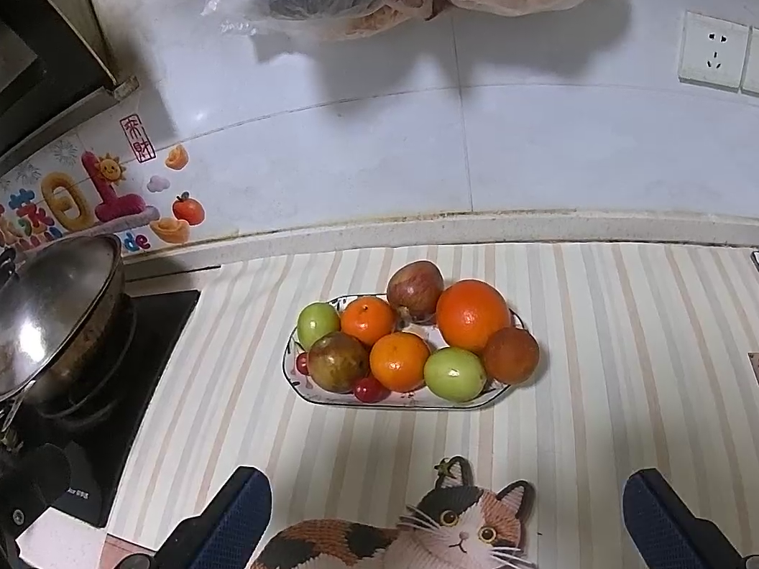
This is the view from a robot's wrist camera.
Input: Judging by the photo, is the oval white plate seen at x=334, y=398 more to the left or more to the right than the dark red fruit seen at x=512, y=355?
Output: Left.
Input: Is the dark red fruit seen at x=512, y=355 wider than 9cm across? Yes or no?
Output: No.
